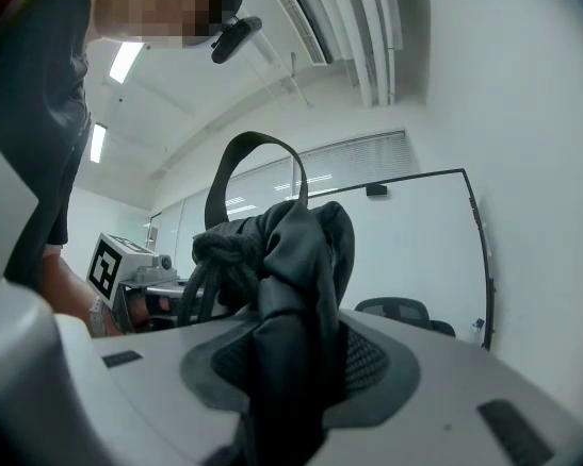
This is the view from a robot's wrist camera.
Prompt: Do you have the loop handle in sight? Reply YES or NO.
Response: YES.

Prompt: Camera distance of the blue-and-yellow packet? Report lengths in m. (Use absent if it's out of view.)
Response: absent

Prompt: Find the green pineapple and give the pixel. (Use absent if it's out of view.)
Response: absent

